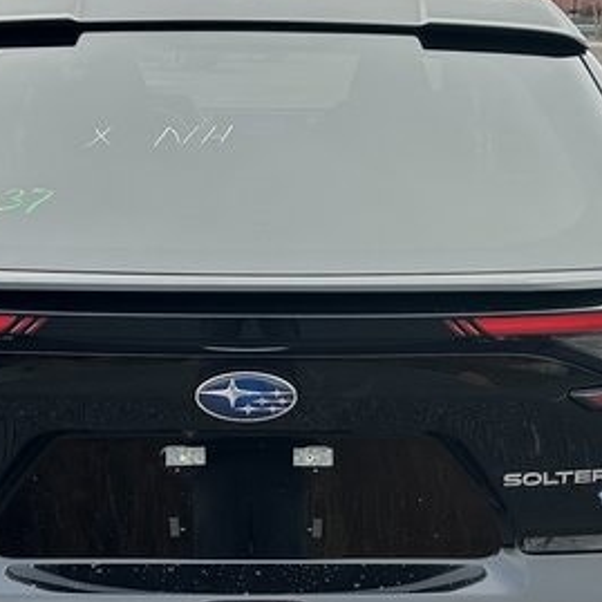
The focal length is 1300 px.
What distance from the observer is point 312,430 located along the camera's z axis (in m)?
2.03

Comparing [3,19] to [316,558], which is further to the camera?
[3,19]

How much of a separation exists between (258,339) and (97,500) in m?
0.38

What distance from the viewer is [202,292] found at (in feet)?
6.63

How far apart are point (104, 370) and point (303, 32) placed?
0.93m

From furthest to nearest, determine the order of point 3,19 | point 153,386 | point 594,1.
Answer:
1. point 594,1
2. point 3,19
3. point 153,386

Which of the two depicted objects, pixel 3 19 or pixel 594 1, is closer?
pixel 3 19

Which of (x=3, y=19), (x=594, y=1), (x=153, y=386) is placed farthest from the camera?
(x=594, y=1)

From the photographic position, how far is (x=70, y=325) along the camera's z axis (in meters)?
2.00

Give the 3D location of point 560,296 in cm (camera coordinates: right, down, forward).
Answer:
(41, -1, 206)

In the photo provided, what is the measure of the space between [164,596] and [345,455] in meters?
0.37

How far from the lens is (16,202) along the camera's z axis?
2.30 metres

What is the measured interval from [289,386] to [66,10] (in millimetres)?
1064

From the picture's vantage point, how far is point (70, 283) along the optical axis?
6.69 ft

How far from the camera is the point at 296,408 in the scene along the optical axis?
2020 mm

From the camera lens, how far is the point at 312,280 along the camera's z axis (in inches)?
81.2

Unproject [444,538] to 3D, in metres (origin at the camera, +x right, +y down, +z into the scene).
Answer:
(0.23, 0.39, 2.10)

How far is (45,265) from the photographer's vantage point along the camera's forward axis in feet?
6.92

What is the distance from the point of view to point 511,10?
9.04ft

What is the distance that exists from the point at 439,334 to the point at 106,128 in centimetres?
83

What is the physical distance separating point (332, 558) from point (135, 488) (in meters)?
0.34

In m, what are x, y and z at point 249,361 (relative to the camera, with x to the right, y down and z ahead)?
(-0.08, 0.09, 2.00)

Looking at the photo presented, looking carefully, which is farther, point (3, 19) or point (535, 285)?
point (3, 19)
